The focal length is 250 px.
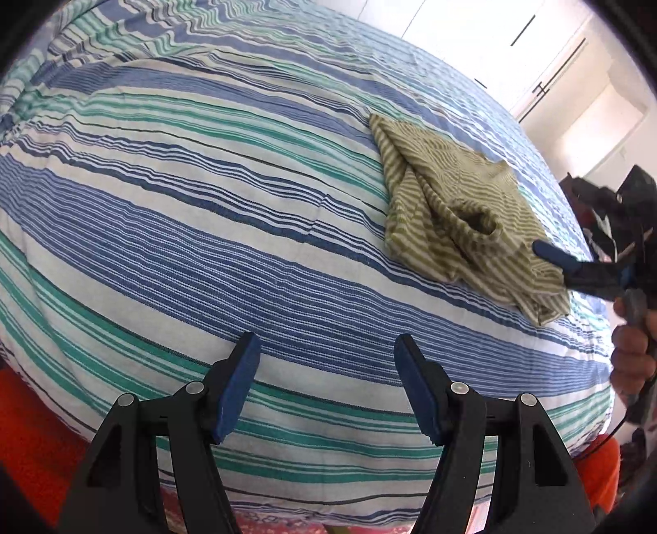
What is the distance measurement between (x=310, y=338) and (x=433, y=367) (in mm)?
55

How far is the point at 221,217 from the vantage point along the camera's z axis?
0.412 ft

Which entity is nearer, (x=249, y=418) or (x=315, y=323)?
(x=249, y=418)

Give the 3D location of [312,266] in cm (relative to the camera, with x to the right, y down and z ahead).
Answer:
(-0.7, -0.2, 13.0)

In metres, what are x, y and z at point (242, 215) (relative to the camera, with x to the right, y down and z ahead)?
(-0.046, -0.031, 0.131)

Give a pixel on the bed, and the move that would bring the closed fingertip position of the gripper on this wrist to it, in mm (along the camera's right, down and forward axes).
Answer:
(185, 214), offset (-74, -65, -13)

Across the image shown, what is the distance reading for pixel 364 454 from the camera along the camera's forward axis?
100 millimetres

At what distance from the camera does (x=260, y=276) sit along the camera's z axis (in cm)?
11.8

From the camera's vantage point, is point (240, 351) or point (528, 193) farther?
point (528, 193)

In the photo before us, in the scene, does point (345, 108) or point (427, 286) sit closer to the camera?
point (427, 286)

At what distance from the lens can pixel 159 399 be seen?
2.49 inches

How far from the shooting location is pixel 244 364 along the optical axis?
8.7 cm

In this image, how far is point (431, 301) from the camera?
14.9 centimetres

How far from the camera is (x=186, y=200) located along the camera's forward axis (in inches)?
4.80

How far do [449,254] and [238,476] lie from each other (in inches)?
7.09

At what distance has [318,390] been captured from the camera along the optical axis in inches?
4.08

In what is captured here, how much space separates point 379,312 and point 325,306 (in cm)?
3.0

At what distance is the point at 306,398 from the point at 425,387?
2.05 inches
